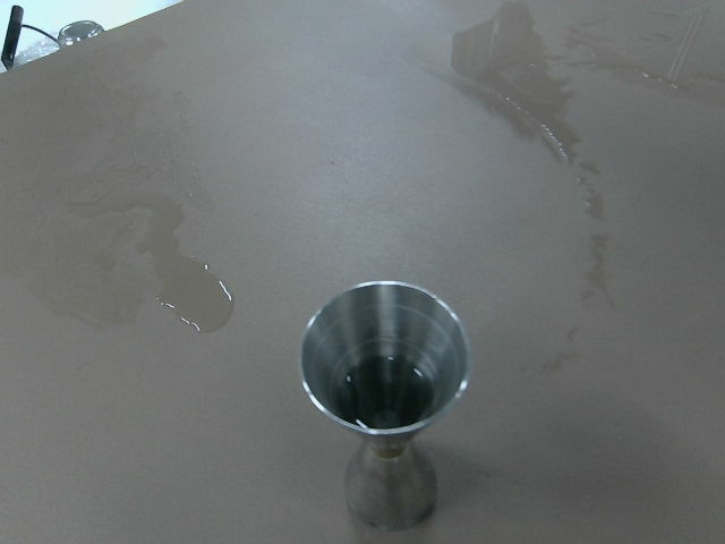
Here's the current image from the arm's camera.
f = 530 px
[request] Please tell me the depth of the steel jigger seen at (385, 385) as seen from the camera.
[reply] 17.3 centimetres
[request] camera to the spot at (53, 476) distance pls
[reply] 24.5 centimetres
[request] What is the true 3D distance from the steel jigger seen at (385, 385) to the spot at (186, 289)?
[reply] 18.0 centimetres
[request] Measure how far the spot at (509, 95) and the spot at (581, 149) are from each other.
[reply] 8.0 centimetres
